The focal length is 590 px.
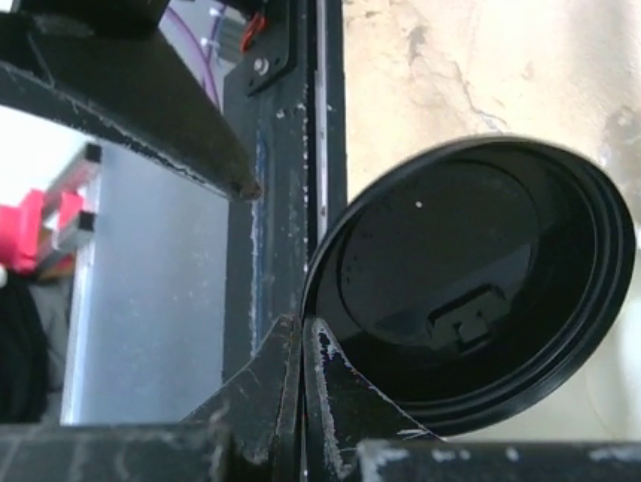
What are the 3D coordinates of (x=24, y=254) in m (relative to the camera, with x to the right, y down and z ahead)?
(-0.532, 0.024, 1.040)

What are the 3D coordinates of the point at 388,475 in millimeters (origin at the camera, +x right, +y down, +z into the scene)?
(4, 13, 32)

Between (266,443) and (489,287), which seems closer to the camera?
(266,443)

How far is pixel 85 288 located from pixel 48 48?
72.7 centimetres

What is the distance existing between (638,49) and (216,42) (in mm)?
443

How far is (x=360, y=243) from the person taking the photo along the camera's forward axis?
0.496ft

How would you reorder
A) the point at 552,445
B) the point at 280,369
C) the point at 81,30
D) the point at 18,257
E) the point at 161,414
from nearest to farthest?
1. the point at 552,445
2. the point at 280,369
3. the point at 81,30
4. the point at 161,414
5. the point at 18,257

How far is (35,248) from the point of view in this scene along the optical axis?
3.398 feet

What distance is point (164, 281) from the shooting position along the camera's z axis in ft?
2.02

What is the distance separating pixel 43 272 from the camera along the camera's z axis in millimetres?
1046

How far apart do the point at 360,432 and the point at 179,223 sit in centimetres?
55.3

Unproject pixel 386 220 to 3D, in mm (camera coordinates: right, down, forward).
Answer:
(17, -5, 151)

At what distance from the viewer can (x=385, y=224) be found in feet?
0.50

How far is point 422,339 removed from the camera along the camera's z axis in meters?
0.16

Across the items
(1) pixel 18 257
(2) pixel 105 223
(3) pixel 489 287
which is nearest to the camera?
(3) pixel 489 287

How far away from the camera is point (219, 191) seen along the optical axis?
0.597ft

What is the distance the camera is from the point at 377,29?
1.343ft

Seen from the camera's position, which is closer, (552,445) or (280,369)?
(552,445)

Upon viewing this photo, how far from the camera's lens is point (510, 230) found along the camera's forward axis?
0.16 meters

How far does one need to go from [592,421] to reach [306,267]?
0.738ft

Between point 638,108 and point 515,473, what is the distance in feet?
0.86

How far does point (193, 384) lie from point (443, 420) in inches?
15.65

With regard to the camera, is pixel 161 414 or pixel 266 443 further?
pixel 161 414
